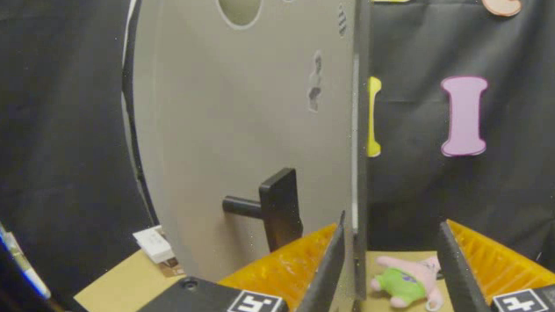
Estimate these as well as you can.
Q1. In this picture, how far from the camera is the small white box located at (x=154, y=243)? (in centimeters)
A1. 80.7

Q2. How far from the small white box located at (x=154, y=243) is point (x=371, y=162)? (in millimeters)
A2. 794

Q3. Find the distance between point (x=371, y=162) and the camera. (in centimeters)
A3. 95.4

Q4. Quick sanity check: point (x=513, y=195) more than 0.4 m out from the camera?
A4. yes

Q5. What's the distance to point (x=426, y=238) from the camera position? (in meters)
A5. 0.983

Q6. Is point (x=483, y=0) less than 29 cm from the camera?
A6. no

